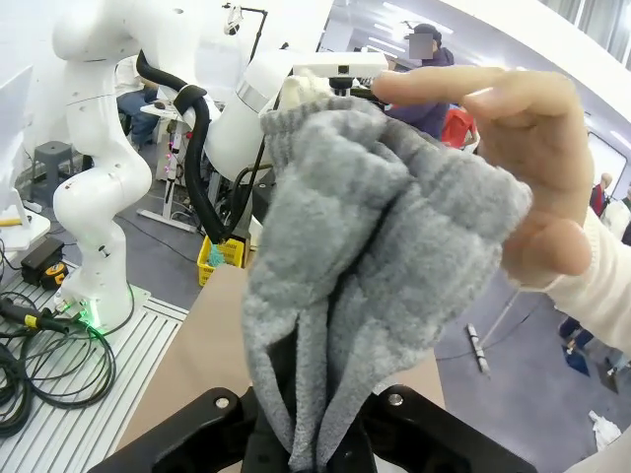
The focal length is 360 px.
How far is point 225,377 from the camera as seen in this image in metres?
0.60

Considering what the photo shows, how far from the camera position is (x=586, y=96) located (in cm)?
334.4

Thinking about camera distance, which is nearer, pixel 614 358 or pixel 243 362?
pixel 243 362

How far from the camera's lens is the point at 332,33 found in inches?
240.34

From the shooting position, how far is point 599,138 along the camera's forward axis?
3.75 meters

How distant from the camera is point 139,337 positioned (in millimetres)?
772

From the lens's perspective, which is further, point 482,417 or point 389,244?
point 482,417

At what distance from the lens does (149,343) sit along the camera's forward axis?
2.526ft

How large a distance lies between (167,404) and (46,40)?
277.1 centimetres

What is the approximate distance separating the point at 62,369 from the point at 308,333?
80.4 centimetres

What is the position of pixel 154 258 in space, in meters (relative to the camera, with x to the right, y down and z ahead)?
(-1.017, 0.071, 2.113)

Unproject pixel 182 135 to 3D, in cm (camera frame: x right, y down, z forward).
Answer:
(-86.4, -73.1, 215.9)

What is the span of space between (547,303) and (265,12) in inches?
152.17

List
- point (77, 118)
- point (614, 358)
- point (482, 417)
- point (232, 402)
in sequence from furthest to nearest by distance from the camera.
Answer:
1. point (614, 358)
2. point (482, 417)
3. point (77, 118)
4. point (232, 402)

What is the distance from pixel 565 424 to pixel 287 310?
2.76m

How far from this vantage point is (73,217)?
1.780 ft

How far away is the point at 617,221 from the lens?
2.58 meters

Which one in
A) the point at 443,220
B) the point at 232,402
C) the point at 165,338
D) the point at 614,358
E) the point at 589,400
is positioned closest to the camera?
the point at 443,220

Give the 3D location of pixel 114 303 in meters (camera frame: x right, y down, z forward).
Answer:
(-0.468, 0.130, 0.742)

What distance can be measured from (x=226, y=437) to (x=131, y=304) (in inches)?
34.00

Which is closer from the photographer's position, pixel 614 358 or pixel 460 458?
pixel 460 458

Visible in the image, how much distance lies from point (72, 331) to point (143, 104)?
2.06 meters

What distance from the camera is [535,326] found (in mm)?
2862
